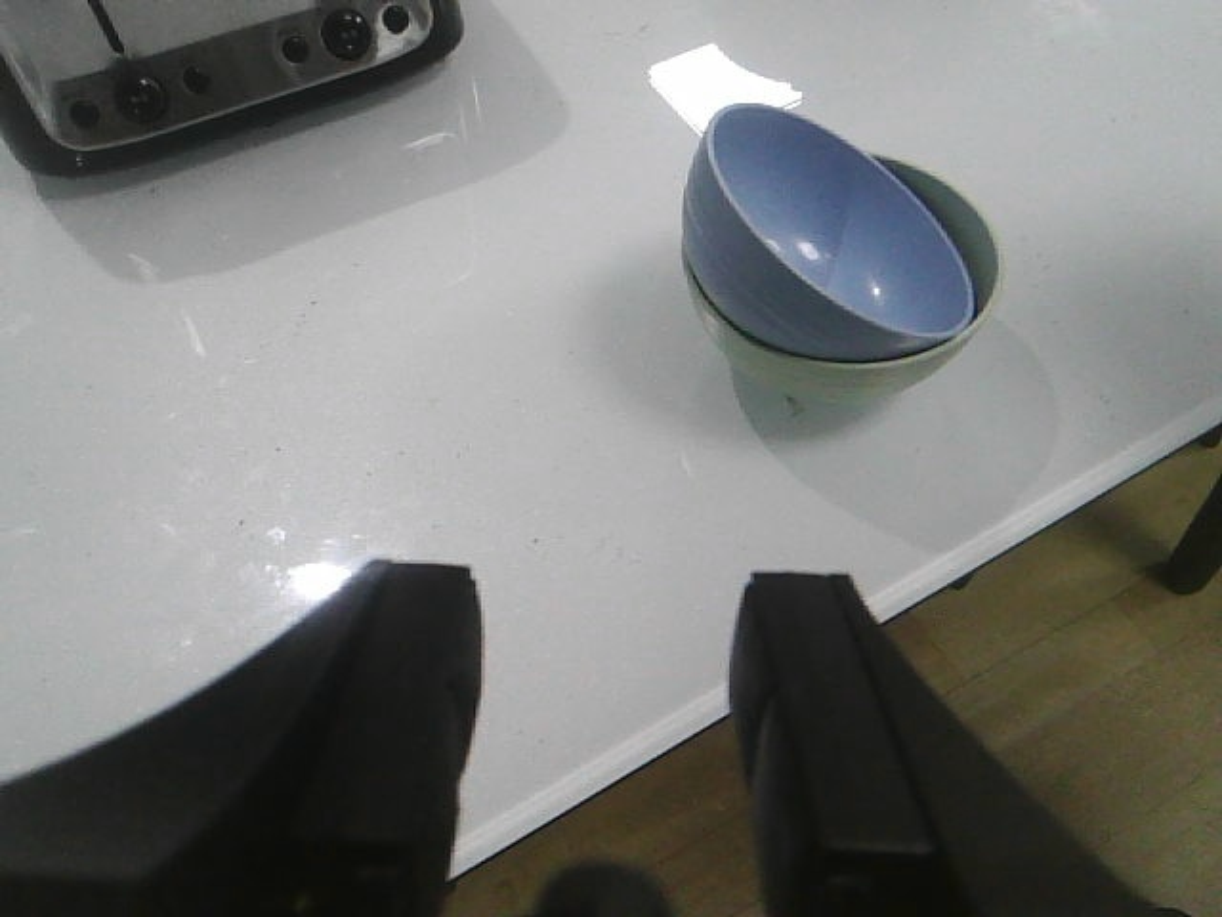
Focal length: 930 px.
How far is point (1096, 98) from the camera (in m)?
0.549
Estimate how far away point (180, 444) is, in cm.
42.6
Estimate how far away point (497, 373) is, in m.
0.442
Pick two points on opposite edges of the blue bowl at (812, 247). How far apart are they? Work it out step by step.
Actual size ≈ 12.8 cm
Edges: (689, 174), (957, 332)
Size in pixels = √((957 − 689)² + (332 − 174)²) = 311 px
